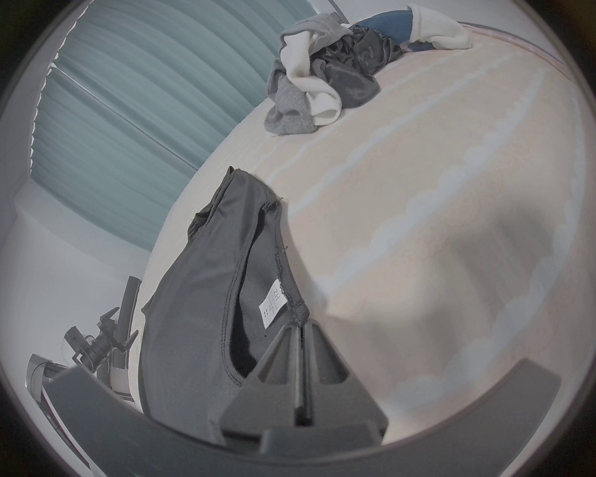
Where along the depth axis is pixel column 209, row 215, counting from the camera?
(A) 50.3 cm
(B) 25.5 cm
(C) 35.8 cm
(B)
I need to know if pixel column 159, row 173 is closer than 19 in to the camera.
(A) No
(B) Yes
(A)
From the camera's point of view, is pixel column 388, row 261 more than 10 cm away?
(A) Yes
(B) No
(B)
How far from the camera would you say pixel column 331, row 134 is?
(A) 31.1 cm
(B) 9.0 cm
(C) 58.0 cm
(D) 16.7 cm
(D)
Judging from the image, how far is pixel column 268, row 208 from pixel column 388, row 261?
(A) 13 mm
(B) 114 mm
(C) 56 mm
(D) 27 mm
(B)
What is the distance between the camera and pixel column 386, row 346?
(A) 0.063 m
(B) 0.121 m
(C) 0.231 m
(A)
